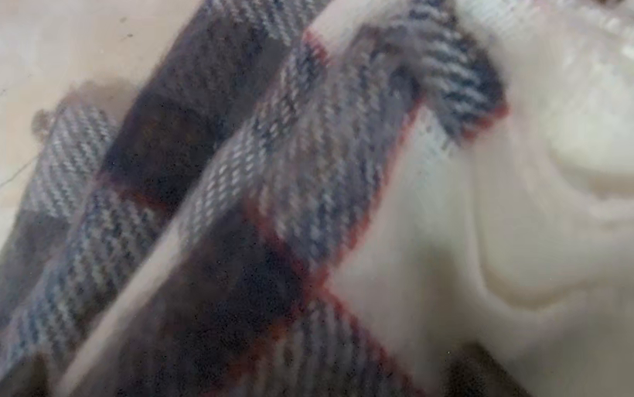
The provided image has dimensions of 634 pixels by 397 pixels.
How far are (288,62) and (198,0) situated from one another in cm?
5.6

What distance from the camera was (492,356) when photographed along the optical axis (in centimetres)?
10.2

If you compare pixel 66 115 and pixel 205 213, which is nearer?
pixel 205 213

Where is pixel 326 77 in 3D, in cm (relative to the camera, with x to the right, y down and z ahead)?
(0.2, -2.3, 10.1)

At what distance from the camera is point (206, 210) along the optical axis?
0.094m

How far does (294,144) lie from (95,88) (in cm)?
8.0

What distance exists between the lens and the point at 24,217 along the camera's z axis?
132 millimetres

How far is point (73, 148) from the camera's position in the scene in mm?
134

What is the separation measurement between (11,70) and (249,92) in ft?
0.270

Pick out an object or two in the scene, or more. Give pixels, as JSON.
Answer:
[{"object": "scarf", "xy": [301, 167]}]

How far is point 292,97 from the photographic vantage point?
0.340 ft

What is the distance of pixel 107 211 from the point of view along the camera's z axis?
102 millimetres

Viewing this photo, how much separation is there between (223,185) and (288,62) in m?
0.030

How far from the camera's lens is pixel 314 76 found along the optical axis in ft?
0.344

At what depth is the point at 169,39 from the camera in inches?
5.74

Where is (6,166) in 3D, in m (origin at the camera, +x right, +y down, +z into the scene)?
(-0.089, -0.008, 0.139)
